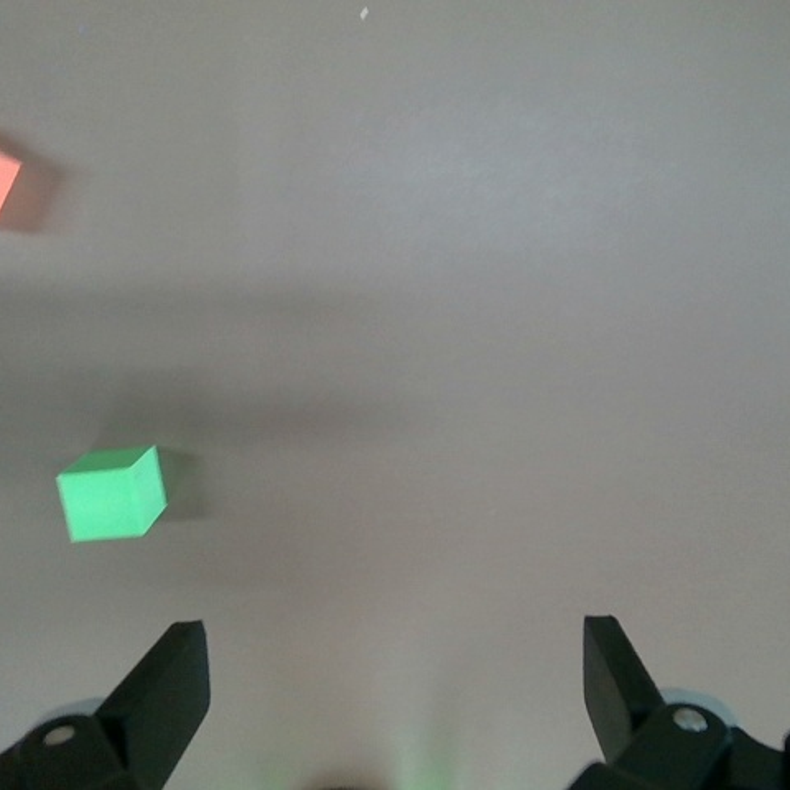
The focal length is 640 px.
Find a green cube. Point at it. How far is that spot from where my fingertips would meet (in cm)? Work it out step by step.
Where the fingertips would meet: pixel (396, 629), depth: about 16.4 cm
Green cube: pixel (114, 497), depth: about 52.9 cm
Ahead = object depth - fingertip depth = 52.9 - 16.4 = 36.5 cm
Right of the fingertips: about -26.0 cm
Down from the fingertips: about 2.4 cm
Distance = sqrt(ahead^2 + right^2 + down^2) = sqrt(36.5^2 + (-26.0)^2 + 2.4^2) = 44.9 cm
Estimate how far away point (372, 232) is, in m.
0.549
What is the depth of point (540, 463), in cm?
61.8
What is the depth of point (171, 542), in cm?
60.7
